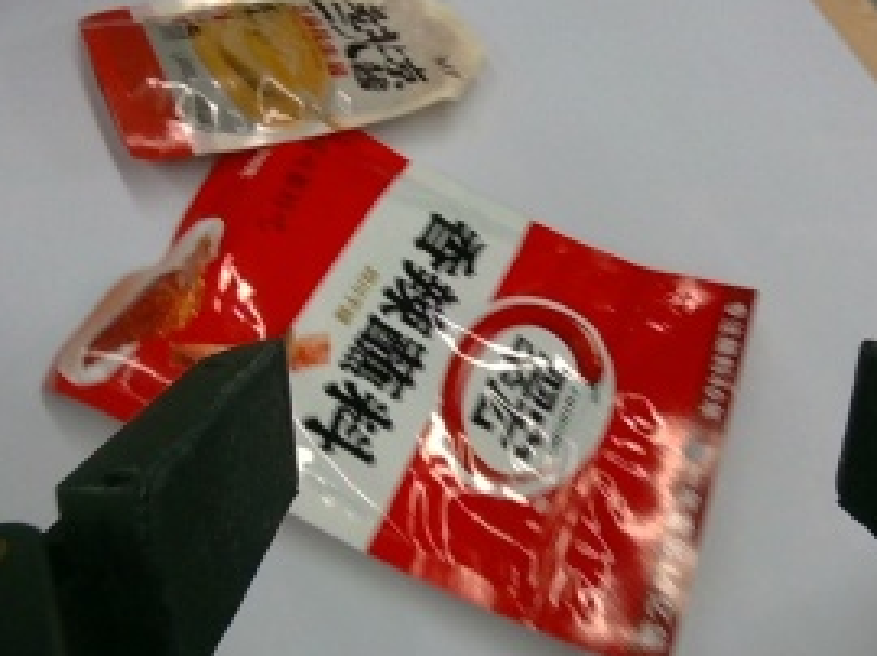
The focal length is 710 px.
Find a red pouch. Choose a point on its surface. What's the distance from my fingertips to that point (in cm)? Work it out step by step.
Where the fingertips would meet: at (561, 371), depth ~ 11.2 cm
Red pouch: at (514, 362), depth ~ 27.1 cm
Forward = object depth - fingertip depth = 27.1 - 11.2 = 15.9 cm
Right of the fingertips ~ -0.5 cm
Down from the fingertips ~ 0.6 cm
Total distance = sqrt(forward**2 + right**2 + down**2) = sqrt(15.9**2 + (-0.5)**2 + 0.6**2) = 15.9 cm
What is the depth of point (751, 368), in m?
0.313
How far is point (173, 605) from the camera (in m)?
0.066
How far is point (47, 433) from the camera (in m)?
0.225
